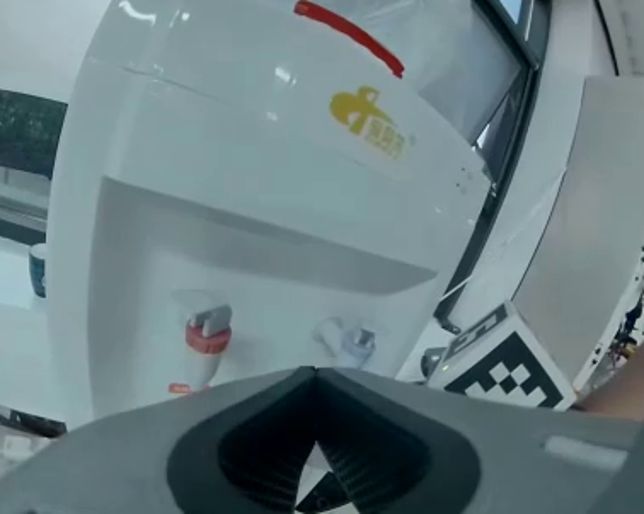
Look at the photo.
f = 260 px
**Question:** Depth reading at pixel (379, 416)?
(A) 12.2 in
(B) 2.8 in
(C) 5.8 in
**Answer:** B

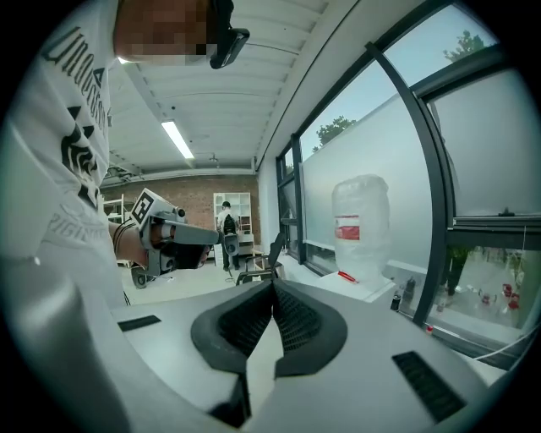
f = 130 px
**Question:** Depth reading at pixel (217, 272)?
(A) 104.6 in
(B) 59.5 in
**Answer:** A

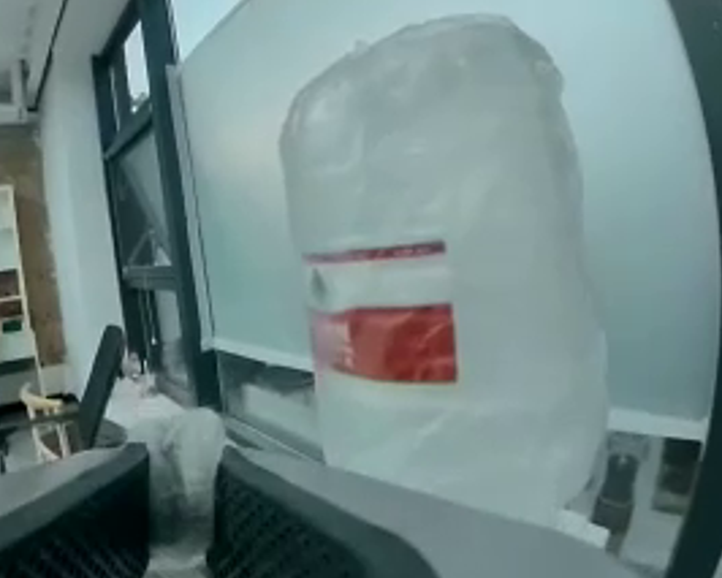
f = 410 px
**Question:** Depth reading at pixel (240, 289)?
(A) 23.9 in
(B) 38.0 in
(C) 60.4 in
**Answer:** C

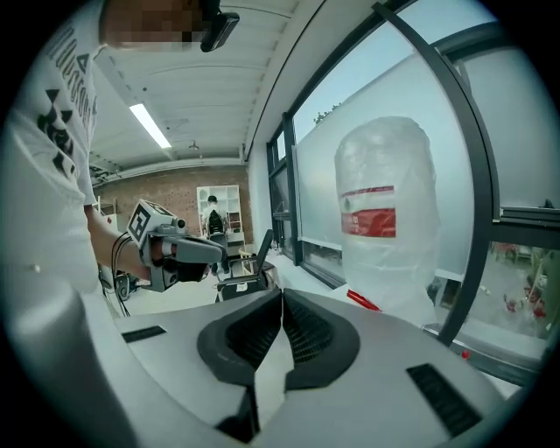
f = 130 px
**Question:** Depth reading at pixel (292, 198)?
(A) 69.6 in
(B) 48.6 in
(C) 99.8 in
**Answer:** A

